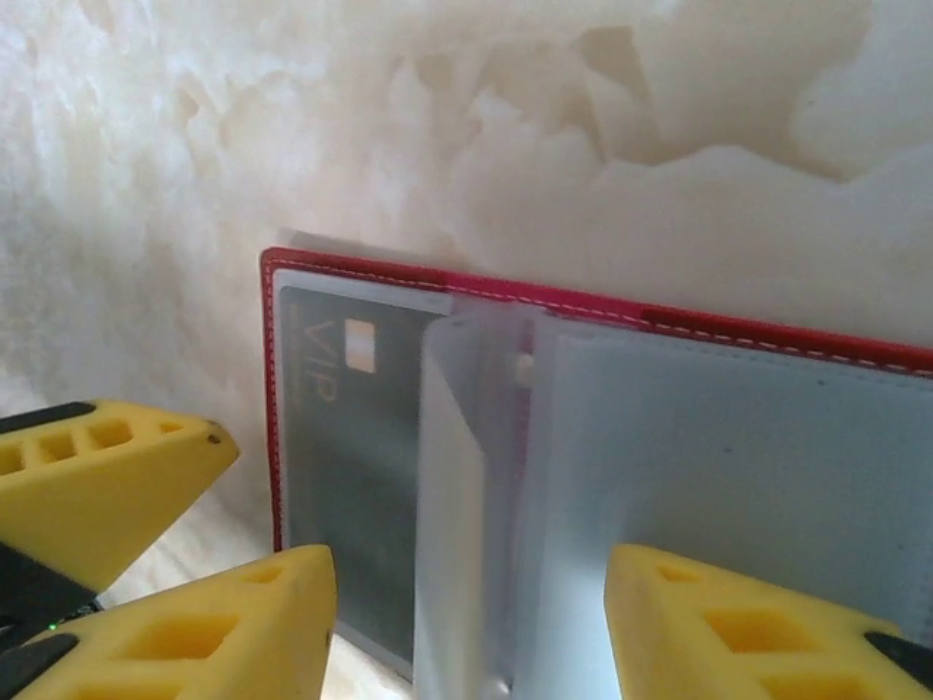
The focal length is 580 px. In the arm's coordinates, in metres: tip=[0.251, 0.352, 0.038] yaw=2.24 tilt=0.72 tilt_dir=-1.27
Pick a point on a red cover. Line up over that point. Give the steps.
Red cover: pixel (879, 356)
Going straight down, the gripper lands at: (532, 529)
Error right in the picture ≈ 0.049 m
Error up in the picture ≈ 0.038 m
Picture right, in the arm's axes = (cos(yaw), sin(yaw)) = (cos(2.24), sin(2.24)) = (-0.620, 0.784)
Picture up, in the arm's axes = (-sin(yaw), cos(yaw)) = (-0.784, -0.620)
Move = error right × picture right + error up × picture up = 0.049 × (-0.620, 0.784) + 0.038 × (-0.784, -0.620) = (-0.060, 0.015) m
Goal = tip + move = (0.251, 0.352) + (-0.060, 0.015) = (0.191, 0.367) m
Length of the move = √((-0.060)² + 0.015²) = 0.062 m
Lined up before moving (within 0.02 m)? 0.062 ≥ 0.02, so no
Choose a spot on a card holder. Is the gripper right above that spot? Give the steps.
Card holder: pixel (776, 467)
Going straight down, the gripper lands at: (532, 529)
Error right in the picture ≈ 0.038 m
Error up in the picture ≈ 0.021 m
Picture right, in the arm's axes = (cos(yaw), sin(yaw)) = (cos(2.24), sin(2.24)) = (-0.620, 0.784)
Picture up, in the arm's axes = (-sin(yaw), cos(yaw)) = (-0.784, -0.620)
Move = error right × picture right + error up × picture up = 0.038 × (-0.620, 0.784) + 0.021 × (-0.784, -0.620) = (-0.040, 0.017) m
Goal = tip + move = (0.251, 0.352) + (-0.040, 0.017) = (0.211, 0.369) m
Length of the move = √((-0.040)² + 0.017²) = 0.043 m
Lined up (within 0.02 m)? 0.043 ≥ 0.02, so no
